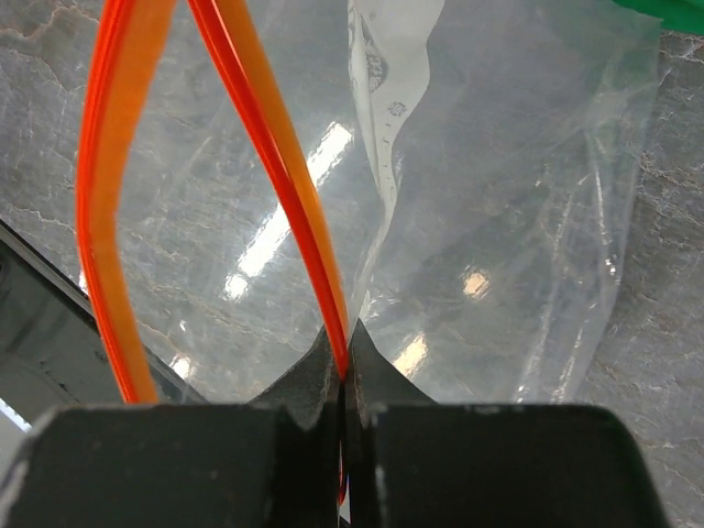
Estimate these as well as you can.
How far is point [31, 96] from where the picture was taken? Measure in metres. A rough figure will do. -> 0.33 m
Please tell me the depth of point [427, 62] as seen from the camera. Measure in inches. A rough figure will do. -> 10 in
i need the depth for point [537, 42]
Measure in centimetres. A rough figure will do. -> 25 cm
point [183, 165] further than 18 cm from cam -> yes
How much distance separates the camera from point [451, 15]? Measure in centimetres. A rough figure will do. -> 26 cm
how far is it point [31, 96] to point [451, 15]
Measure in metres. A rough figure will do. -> 0.31 m
